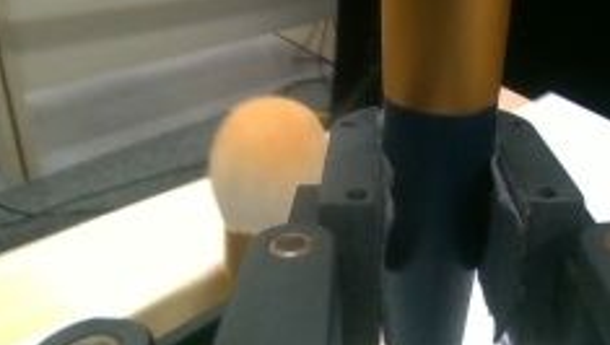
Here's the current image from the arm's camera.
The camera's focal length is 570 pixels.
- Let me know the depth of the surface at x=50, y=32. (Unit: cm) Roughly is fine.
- 136 cm.
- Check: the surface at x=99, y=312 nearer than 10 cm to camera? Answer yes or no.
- No.
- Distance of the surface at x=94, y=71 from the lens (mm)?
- 1493 mm.
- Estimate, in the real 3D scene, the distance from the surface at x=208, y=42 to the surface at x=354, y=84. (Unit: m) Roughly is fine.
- 0.47 m.
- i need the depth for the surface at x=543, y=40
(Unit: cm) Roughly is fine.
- 115 cm.
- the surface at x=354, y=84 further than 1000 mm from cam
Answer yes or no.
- Yes.
